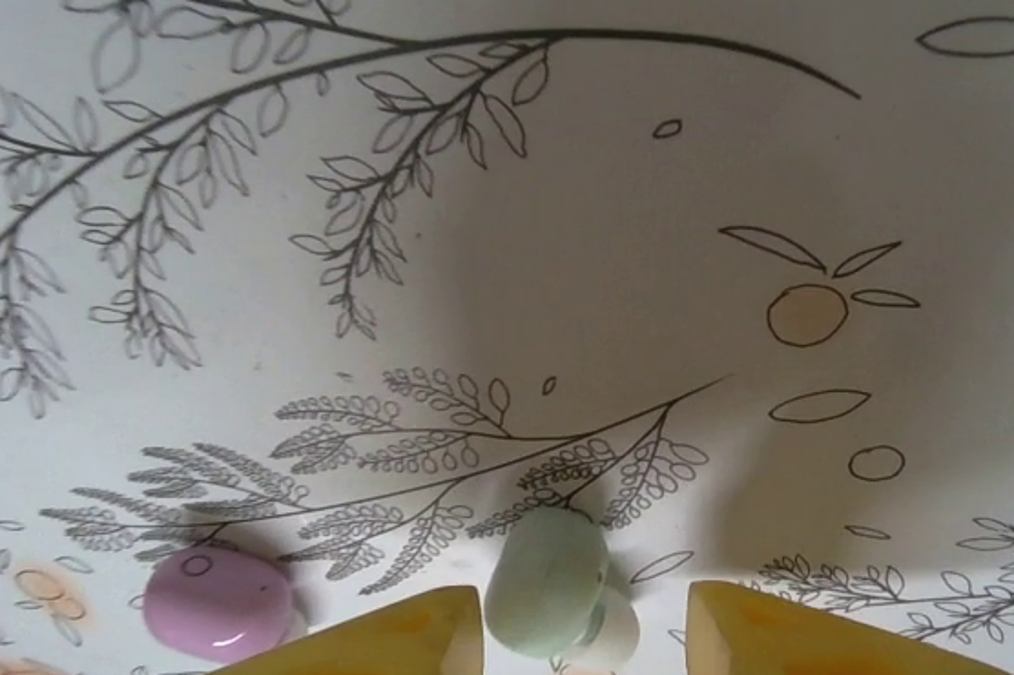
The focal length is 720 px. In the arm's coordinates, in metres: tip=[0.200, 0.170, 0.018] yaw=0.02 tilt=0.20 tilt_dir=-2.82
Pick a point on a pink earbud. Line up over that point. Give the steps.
Pink earbud: at (219, 601)
Where the gripper would land: (585, 615)
Error right in the image ≈ -0.054 m
Error up in the image ≈ -0.008 m
Image right, in the arm's axes = (cos(yaw), sin(yaw)) = (cos(0.02), sin(0.02)) = (1.000, 0.020)
Image up, in the arm's axes = (-sin(yaw), cos(yaw)) = (-0.020, 1.000)
Move = error right * image right + error up * image up = -0.054 * (1.000, 0.020) + (-0.008) * (-0.020, 1.000) = (-0.054, -0.009) m
New position = tip + move = (0.200, 0.170) + (-0.054, -0.009) = (0.146, 0.161) m
Distance to move = sqrt((-0.054)^2 + (-0.009)^2) = 0.055 m
Lined up before moving (within 0.02 m)? 0.055 >= 0.02, so no
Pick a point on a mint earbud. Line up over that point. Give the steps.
Mint earbud: at (546, 575)
Where the gripper would land: (585, 615)
Error right in the image ≈ -0.005 m
Error up in the image ≈ 0.007 m
Image right, in the arm's axes = (cos(yaw), sin(yaw)) = (cos(0.02), sin(0.02)) = (1.000, 0.020)
Image up, in the arm's axes = (-sin(yaw), cos(yaw)) = (-0.020, 1.000)
Move = error right * image right + error up * image up = -0.005 * (1.000, 0.020) + 0.007 * (-0.020, 1.000) = (-0.005, 0.007) m
New position = tip + move = (0.200, 0.170) + (-0.005, 0.007) = (0.195, 0.177) m
Distance to move = sqrt((-0.005)^2 + 0.007^2) = 0.009 m
Lined up before moving (within 0.02 m)? 0.009 < 0.02, so yes
